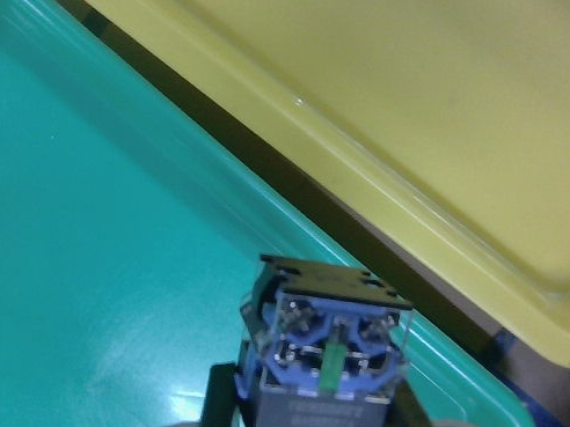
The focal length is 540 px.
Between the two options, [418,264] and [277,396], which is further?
[418,264]

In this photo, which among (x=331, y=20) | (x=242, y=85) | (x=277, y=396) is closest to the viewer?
(x=277, y=396)

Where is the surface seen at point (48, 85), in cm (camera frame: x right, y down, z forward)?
(-10.6, -5.8, 23.7)

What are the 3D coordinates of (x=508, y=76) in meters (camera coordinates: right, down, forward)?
(0.099, -0.061, 0.242)

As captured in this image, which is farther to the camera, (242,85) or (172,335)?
(172,335)

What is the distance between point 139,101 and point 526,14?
172 mm

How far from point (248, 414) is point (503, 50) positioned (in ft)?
0.633

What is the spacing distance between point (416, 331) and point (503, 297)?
3.7cm

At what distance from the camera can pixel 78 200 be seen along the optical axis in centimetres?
24.3

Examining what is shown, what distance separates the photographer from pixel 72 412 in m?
0.253

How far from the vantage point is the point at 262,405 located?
0.427ft

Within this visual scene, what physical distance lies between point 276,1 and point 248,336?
0.157 m

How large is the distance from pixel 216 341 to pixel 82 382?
0.066 m

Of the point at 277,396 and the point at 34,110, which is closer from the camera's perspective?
the point at 277,396

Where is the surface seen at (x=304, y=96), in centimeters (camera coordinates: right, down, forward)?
(0.8, -5.2, 24.0)

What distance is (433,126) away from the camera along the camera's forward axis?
0.243 m

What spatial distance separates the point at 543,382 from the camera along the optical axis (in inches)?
10.22

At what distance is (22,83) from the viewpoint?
0.779 feet

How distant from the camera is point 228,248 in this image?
0.245 m

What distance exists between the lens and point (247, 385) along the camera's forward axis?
0.140 meters

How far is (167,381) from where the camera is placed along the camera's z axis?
252 mm

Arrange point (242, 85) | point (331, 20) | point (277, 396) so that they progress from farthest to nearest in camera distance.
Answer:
1. point (331, 20)
2. point (242, 85)
3. point (277, 396)

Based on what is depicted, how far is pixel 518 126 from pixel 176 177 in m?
0.155
